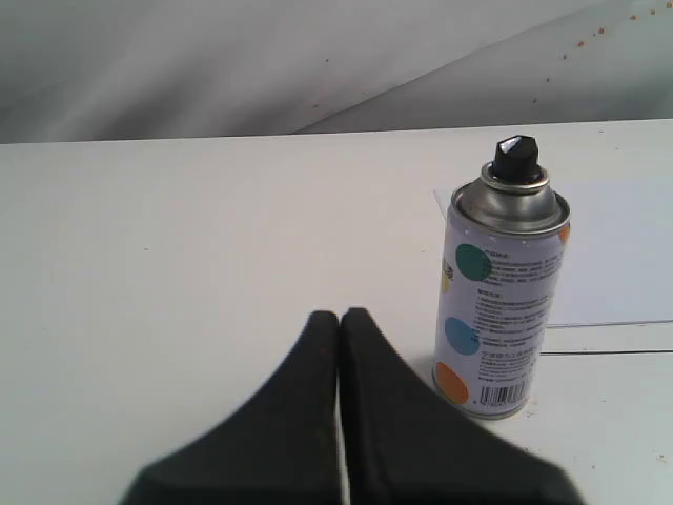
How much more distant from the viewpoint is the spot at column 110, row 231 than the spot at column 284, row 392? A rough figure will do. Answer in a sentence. Depth difference is 428 millimetres.
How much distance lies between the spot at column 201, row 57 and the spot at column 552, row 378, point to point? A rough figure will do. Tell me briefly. Straight line: 607 millimetres.
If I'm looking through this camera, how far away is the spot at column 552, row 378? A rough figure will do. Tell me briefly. Close to 338 millimetres.
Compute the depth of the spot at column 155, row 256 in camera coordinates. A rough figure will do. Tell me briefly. Around 473 millimetres.
